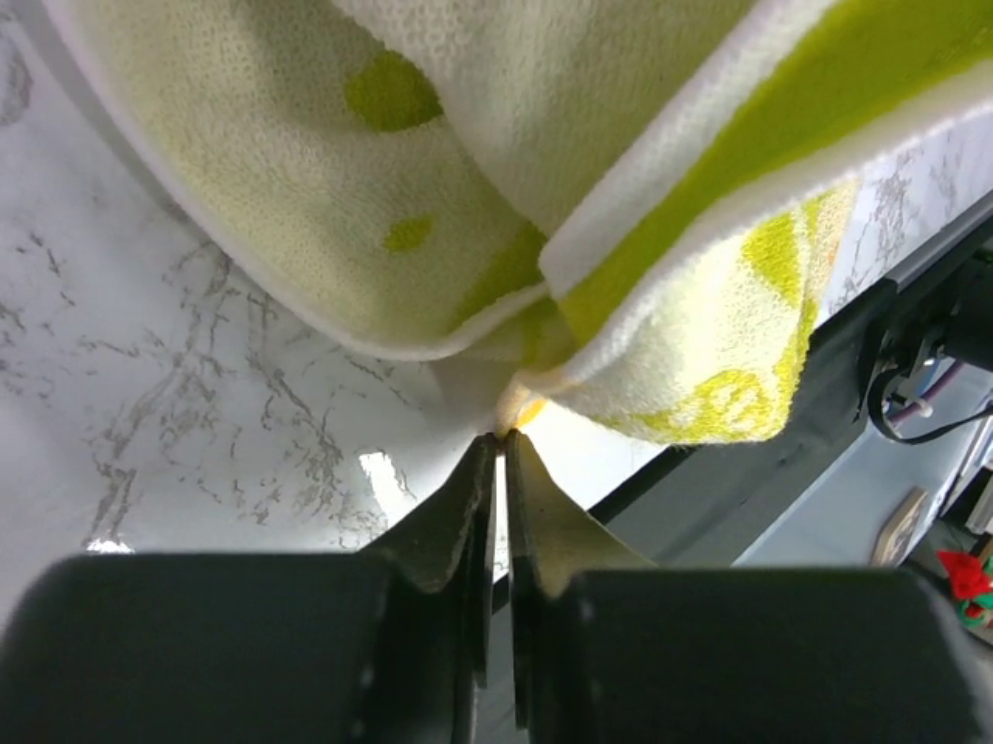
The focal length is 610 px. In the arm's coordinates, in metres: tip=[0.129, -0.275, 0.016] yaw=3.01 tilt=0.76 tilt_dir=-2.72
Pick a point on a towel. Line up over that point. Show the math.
Towel: at (595, 194)
Spot straight below the gripper: (474, 432)
Offset right in the picture ≈ -0.021 m (measured in the arm's xy plane; from this camera angle, the point appears right of the landing spot)
Offset up in the picture ≈ 0.073 m
Picture right, in the arm's axes = (cos(yaw), sin(yaw)) = (cos(3.01), sin(3.01)) = (-0.991, 0.131)
Picture up, in the arm's axes = (-sin(yaw), cos(yaw)) = (-0.131, -0.991)
Move = offset right · picture right + offset up · picture up = -0.021 · (-0.991, 0.131) + 0.073 · (-0.131, -0.991) = (0.011, -0.075) m
New position = tip + move = (0.129, -0.275) + (0.011, -0.075) = (0.140, -0.350) m
Distance to move = √(0.011² + (-0.075)²) = 0.076 m
Lined up to begin with (within 0.02 m)? 0.076 ≥ 0.02, so no
